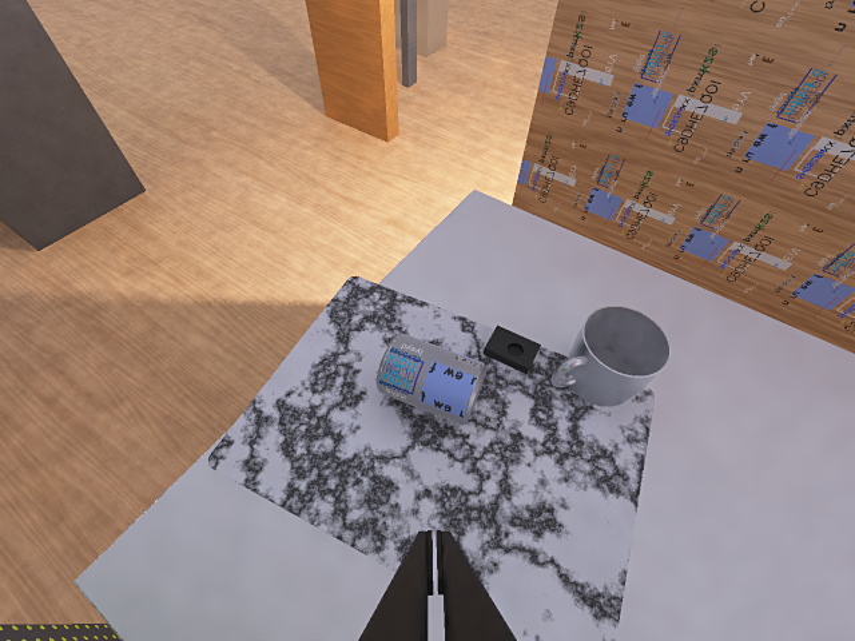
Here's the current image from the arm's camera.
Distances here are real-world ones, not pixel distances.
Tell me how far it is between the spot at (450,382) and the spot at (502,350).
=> 11.9 centimeters
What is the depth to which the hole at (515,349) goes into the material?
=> 0.8 centimeters
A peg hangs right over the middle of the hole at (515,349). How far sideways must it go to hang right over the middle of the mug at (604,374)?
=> 11.0 centimeters
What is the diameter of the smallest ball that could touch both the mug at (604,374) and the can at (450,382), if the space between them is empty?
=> 7.4 centimeters
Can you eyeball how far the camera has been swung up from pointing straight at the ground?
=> 36°
